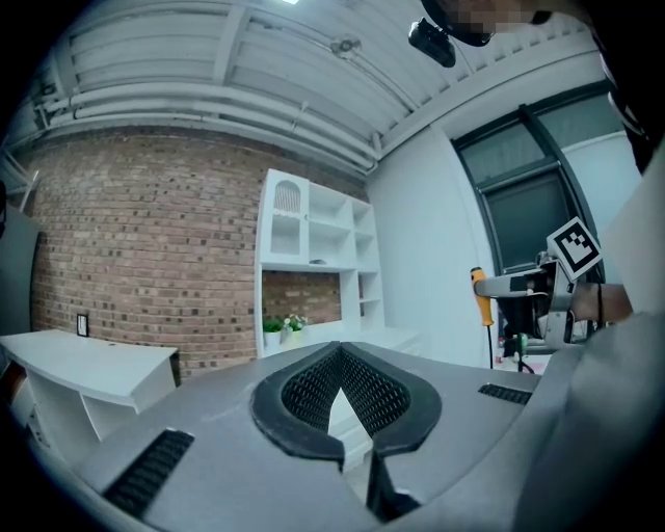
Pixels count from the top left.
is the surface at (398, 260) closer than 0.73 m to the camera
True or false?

False

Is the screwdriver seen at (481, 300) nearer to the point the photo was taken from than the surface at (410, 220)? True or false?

True

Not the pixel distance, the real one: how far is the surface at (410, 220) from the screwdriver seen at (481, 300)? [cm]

143.4 cm

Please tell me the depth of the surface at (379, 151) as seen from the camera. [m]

1.561 m

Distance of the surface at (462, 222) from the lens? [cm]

104.9 cm

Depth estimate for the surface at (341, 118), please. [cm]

139.2 cm

